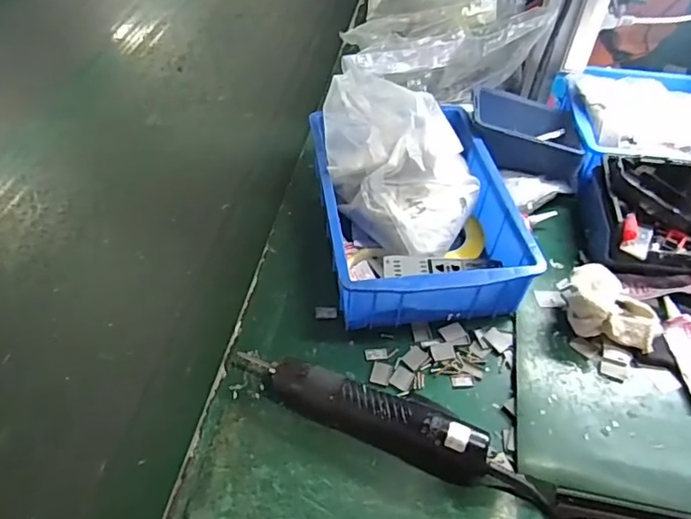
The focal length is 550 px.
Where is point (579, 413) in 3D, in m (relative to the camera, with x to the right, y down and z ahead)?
(0.214, 0.140, 0.508)

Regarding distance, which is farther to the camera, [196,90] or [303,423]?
[196,90]

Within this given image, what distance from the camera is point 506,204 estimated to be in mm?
582

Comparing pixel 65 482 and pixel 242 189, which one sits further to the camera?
pixel 242 189

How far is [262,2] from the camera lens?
109.6 cm

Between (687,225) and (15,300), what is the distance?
0.74 m

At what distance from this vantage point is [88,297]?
0.61m

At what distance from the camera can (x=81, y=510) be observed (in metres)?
0.45

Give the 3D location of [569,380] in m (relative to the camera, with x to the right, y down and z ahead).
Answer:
(0.214, 0.116, 0.532)

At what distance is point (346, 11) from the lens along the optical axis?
1056 mm

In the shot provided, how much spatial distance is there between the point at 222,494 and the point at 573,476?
298 mm

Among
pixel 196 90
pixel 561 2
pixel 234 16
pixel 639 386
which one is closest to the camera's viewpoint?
pixel 639 386

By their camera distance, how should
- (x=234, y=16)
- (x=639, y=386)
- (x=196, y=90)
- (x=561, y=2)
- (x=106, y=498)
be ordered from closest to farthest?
(x=106, y=498), (x=639, y=386), (x=561, y=2), (x=196, y=90), (x=234, y=16)

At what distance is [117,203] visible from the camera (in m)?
0.70

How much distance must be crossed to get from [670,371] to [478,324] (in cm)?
18.4

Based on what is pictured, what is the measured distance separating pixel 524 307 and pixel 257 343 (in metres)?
0.28

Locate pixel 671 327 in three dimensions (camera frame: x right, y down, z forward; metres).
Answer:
(0.332, 0.069, 0.569)

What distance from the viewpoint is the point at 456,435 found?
0.46 m

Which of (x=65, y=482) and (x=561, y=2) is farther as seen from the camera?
(x=561, y=2)

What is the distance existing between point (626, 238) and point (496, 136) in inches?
7.62

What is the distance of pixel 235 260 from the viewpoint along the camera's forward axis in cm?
64.1

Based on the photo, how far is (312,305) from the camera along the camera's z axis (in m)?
0.59

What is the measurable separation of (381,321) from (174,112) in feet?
1.65
